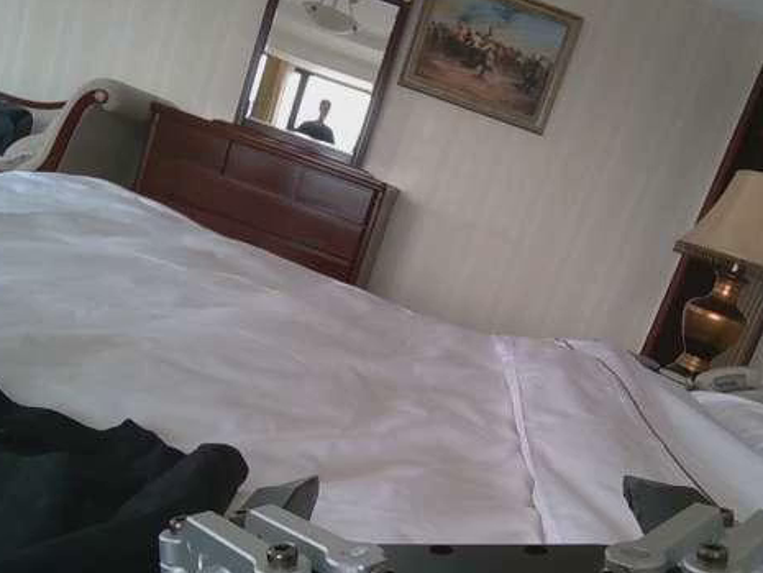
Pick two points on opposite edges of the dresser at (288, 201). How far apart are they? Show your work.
Real size ≈ 117.1 cm
Edges: (146, 148), (379, 236)
Size in the image = sqrt((379 - 146)^2 + (236 - 148)^2) = 249 px
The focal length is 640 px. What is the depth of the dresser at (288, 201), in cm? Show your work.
Depth = focal length * real size / size in the image = 640 * 117.1 / 249 = 301.0 cm
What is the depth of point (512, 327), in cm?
358.5
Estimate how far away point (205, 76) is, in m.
3.399
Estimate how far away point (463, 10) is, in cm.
327.5
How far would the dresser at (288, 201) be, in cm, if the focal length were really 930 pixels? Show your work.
Depth = focal length * real size / size in the image = 930 * 117.1 / 249 = 437.4 cm
